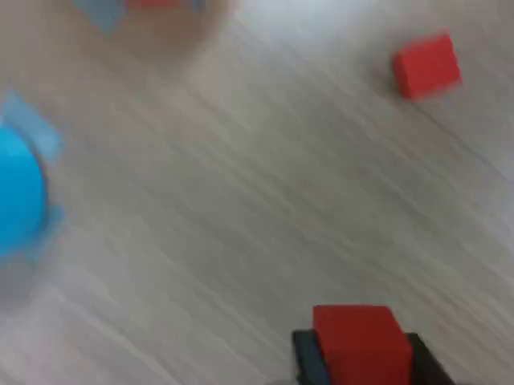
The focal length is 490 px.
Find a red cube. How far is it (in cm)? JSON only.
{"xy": [426, 67], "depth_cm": 24.8}
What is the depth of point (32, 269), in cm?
32.0
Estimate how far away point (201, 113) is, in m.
0.291
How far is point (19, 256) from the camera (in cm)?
32.0
